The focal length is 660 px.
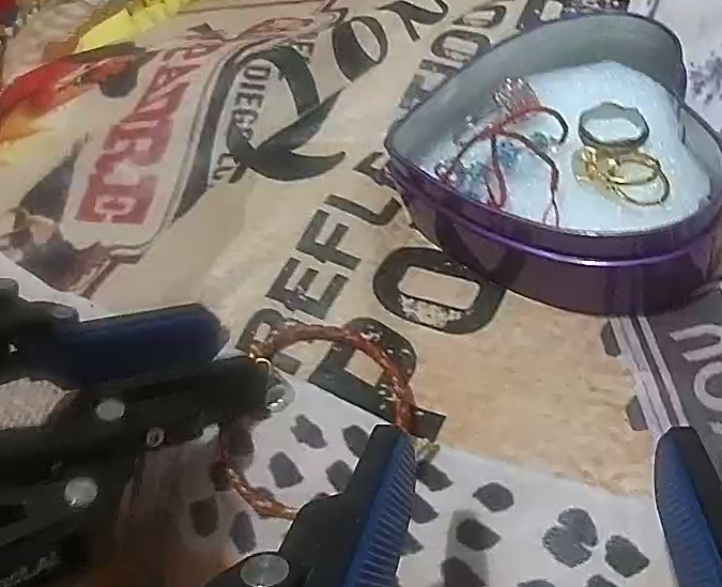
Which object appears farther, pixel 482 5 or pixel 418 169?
pixel 482 5

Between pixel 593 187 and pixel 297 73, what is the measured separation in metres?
0.18

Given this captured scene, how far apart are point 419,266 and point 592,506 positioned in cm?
9.2

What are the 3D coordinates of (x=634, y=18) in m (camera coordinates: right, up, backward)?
(0.086, 0.092, -0.191)

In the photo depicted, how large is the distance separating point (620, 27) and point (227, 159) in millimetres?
175

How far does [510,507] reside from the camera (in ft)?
0.49

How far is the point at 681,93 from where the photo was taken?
180 mm

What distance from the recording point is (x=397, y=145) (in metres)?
0.19

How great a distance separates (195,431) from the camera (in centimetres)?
16.0

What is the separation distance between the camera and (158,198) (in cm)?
28.5

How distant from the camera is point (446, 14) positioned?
30.9 cm

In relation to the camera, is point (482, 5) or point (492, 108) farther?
point (482, 5)

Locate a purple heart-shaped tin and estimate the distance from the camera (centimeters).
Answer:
(581, 262), 16.0 centimeters

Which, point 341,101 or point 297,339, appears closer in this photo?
point 297,339

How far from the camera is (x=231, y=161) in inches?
11.36

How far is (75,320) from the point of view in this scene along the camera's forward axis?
6.98 inches

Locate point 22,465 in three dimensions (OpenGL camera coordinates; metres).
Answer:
(-0.073, -0.035, -0.123)

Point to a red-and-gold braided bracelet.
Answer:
(335, 342)

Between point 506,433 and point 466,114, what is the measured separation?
0.10 meters
